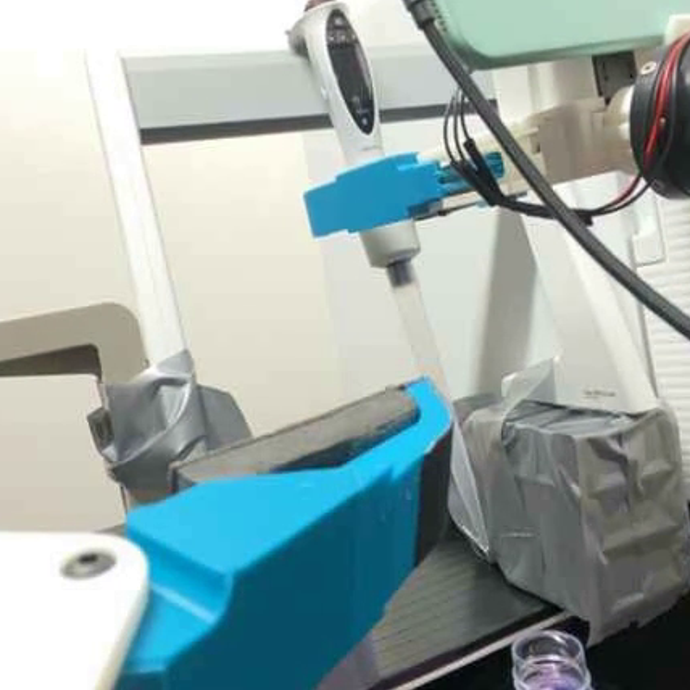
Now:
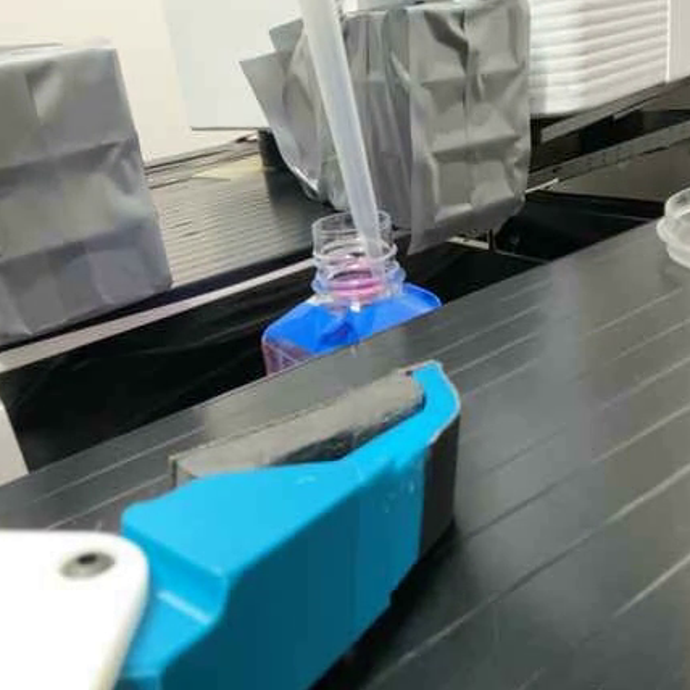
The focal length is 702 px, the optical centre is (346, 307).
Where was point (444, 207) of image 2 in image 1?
[618, 598]
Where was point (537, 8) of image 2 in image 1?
[683, 414]
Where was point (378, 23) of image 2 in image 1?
[546, 439]
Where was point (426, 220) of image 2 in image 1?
[603, 613]
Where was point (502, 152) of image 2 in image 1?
[666, 541]
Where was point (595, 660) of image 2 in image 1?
out of view
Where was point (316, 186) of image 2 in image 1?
[486, 550]
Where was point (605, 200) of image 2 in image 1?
out of view
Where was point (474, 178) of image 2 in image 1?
[643, 568]
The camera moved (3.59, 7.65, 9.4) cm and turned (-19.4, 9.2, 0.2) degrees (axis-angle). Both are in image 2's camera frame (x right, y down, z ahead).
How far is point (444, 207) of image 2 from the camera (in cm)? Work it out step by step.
Match in image 1: (618, 598)
Lens distortion: small
With the camera's turn undone = (618, 598) rotated by (19.4, -9.2, -0.2) degrees = (480, 337)
Shift in y = 337 - 207 = 130 px
Pixels from centre = 337 - 307 = 30 px
Depth = (focal length * move down - pixels from centre * move ahead) / shift = (702 * 7.65 - 30 * 9.4) / 130 = (5370.3 - 282) / 130 = 5088.3 / 130 = 39.1 cm
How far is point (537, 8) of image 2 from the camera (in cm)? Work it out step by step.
Match in image 1: (683, 414)
Lens distortion: small
With the camera's turn undone = (683, 414) rotated by (19.4, -9.2, -0.2) degrees = (554, 173)
Shift in y = 173 - 8 = 165 px
Pixels from centre = 173 - 307 = -134 px
Depth = (focal length * move down - pixels from centre * move ahead) / shift = (702 * 7.65 - (-134) * 9.4) / 165 = (5370.3 - (-1259.6)) / 165 = 6629.9 / 165 = 40.2 cm
